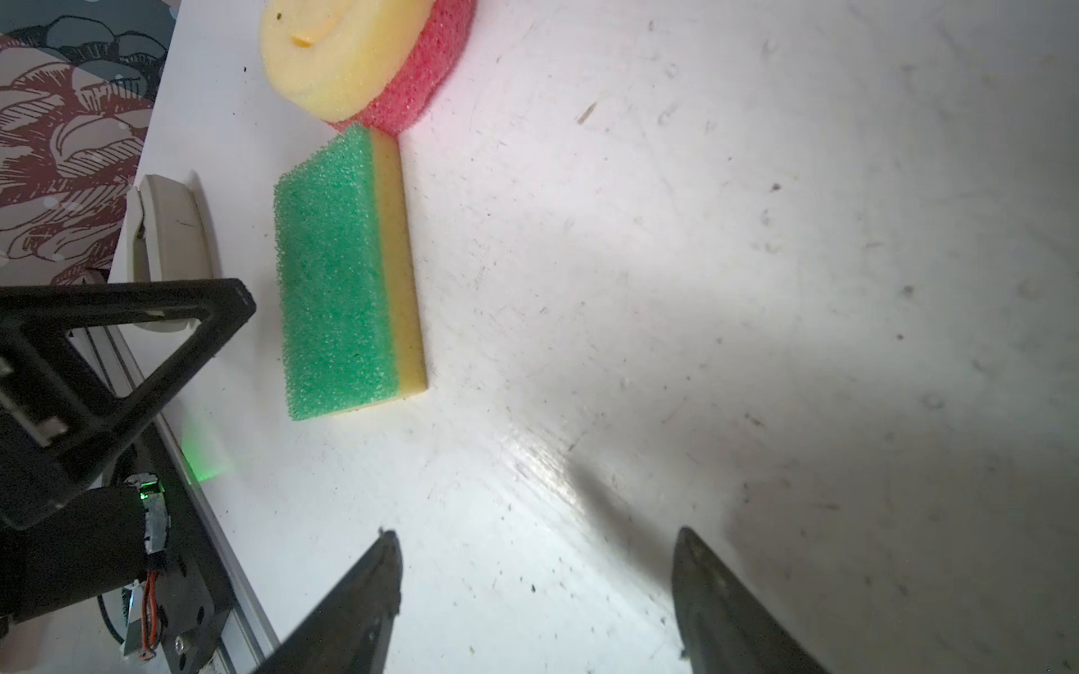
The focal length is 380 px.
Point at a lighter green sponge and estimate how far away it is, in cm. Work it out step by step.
Position in the image: (350, 317)
Opposite edges: (327, 145), (358, 406)
Size in pixels = sqrt((358 - 327)^2 + (406 - 145)^2) = 263 px
Real size: about 11.4 cm
Depth = focal length * real size / size in pixels = 380 * 11.4 / 263 = 16.5 cm
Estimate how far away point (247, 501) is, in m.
0.226
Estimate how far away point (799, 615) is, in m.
0.098
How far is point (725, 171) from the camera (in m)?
0.113
